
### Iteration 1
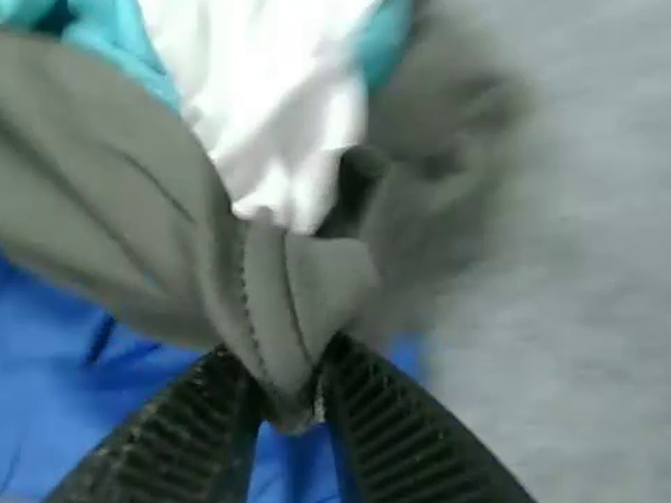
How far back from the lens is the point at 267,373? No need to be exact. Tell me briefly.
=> Close to 119 mm.
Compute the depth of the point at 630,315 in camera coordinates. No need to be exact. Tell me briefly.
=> 304 mm.
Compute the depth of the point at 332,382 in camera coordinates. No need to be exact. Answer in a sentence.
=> The camera is 117 mm from the point at 332,382.

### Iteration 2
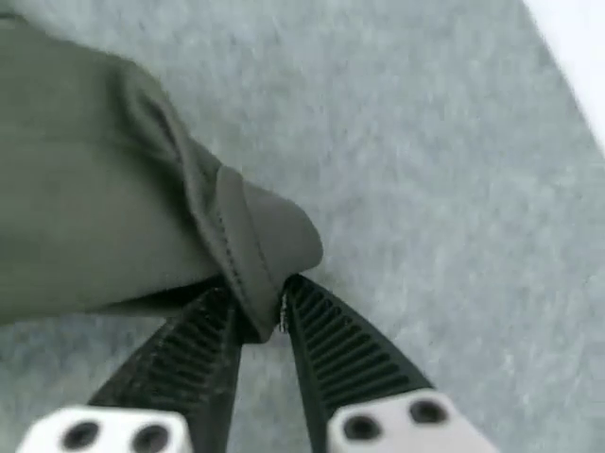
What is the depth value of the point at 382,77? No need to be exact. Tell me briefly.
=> Estimated at 239 mm.
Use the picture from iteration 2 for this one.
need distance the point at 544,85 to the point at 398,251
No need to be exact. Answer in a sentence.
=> It's about 175 mm.

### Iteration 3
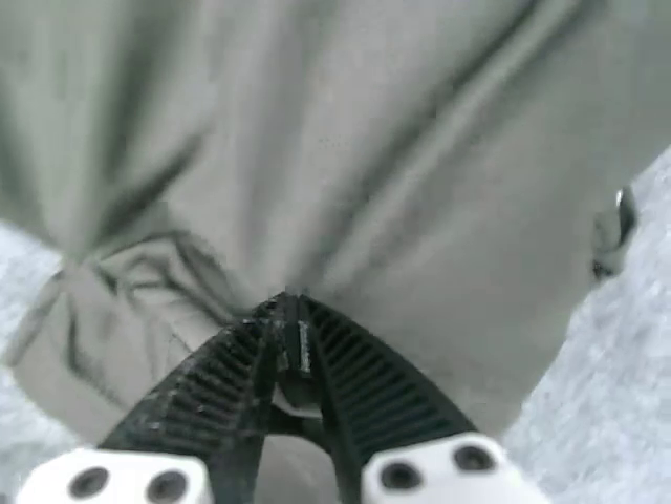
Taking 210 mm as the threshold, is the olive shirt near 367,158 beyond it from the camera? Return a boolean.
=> False
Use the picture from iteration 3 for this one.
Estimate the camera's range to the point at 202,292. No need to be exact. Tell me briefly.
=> 136 mm or so.
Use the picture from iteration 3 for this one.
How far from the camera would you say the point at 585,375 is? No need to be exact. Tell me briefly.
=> Somewhere near 176 mm.
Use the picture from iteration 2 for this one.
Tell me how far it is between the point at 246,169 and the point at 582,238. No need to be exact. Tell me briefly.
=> Roughly 217 mm.
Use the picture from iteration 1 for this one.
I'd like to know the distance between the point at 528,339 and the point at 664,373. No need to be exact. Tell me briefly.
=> Around 70 mm, point to point.
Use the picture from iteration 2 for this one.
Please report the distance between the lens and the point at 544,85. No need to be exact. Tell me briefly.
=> Roughly 291 mm from the viewpoint.
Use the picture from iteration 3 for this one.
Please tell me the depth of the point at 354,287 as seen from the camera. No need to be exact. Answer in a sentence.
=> The point at 354,287 sits about 139 mm away.
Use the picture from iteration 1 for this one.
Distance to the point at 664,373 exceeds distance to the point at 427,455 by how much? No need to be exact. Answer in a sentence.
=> The point at 664,373 is 212 mm farther back.
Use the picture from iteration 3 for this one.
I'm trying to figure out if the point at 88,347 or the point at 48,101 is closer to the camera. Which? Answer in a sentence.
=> The point at 48,101 is closer.
